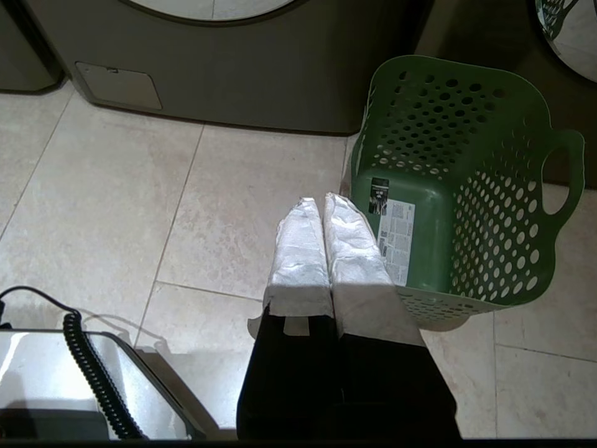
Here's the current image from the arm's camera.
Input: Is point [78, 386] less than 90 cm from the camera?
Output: yes
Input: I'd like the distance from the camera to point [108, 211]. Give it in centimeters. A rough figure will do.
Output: Roughly 85 cm from the viewpoint.
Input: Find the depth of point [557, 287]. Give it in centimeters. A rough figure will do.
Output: Roughly 84 cm.
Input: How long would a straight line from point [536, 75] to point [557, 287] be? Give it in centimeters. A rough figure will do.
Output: ~44 cm
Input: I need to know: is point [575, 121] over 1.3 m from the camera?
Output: no
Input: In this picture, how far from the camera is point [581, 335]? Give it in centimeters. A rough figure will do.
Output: That's 80 cm.
